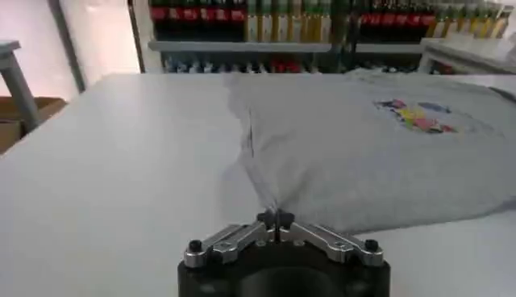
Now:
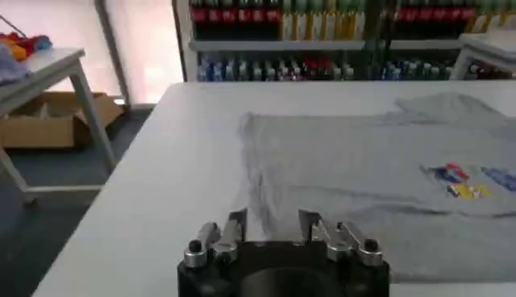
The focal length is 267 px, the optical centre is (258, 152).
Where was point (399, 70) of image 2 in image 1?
hidden
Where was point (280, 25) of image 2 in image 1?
[245, 26]
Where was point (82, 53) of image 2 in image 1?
[17, 45]
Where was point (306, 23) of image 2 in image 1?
[272, 24]
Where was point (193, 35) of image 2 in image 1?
[154, 35]
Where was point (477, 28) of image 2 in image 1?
[438, 34]
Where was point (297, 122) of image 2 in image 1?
[245, 110]
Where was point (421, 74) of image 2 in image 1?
hidden
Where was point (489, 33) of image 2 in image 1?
[448, 37]
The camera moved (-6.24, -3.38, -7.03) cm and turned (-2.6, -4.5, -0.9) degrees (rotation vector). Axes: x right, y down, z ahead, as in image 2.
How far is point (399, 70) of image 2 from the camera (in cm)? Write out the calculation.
In image 1: hidden, so can't triangulate
Depth ≈ 147.0 cm
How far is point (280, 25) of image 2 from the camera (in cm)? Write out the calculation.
In image 1: (245, 26)
Lens distortion: small
Corrected for the turn = (245, 26) rotated by (2.6, 4.5, 0.9) degrees = (268, 11)
Disparity in y = 11 - 25 = -14 px
Pixels from centre = 11 - 152 = -141 px
Depth = (focal length · move down - pixels from centre · move ahead) / disparity = (267 · (-3.38) - (-141) · (-7.03)) / (-14) = (-902.46 - 991.23) / (-14) = -1893.69 / (-14) = 135.3 cm
